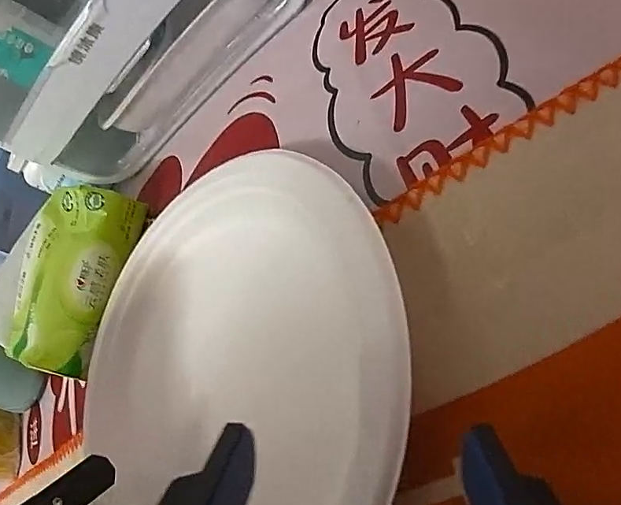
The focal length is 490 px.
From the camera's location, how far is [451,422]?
13.7cm

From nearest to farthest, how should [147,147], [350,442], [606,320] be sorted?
[606,320]
[350,442]
[147,147]

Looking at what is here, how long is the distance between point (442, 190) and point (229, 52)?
0.21 metres

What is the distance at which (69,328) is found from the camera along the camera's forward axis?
11.14 inches

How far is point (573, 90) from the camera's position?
14.7 cm

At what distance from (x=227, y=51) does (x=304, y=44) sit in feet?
0.22

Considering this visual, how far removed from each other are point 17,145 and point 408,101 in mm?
286

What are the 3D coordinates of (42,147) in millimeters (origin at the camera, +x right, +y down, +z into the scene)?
(-203, -83, 318)

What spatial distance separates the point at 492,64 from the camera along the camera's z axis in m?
0.18

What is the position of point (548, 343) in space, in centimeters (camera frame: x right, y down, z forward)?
(6.9, 2.5, 12.5)

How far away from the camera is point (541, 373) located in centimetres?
12.4

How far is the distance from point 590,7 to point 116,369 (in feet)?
1.01

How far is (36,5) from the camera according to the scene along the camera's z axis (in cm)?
27.3

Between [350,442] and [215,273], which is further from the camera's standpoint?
[215,273]

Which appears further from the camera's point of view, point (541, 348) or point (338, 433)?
point (338, 433)

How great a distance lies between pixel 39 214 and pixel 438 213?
289 mm

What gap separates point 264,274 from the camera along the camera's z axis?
0.22 m

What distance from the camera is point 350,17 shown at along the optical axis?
0.26 m

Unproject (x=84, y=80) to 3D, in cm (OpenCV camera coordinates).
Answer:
(-14.9, -11.5, 27.8)

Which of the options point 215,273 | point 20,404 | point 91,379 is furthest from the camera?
point 20,404

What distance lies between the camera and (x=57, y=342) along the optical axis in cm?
27.8
